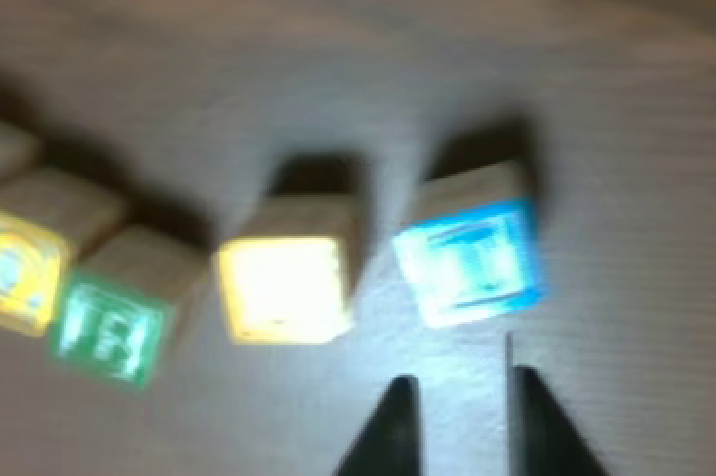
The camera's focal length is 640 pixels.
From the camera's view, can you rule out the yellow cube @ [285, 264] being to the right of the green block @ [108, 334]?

no

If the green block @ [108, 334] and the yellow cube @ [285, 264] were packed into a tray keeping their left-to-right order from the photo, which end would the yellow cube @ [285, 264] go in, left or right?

right

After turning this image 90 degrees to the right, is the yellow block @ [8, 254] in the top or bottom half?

top

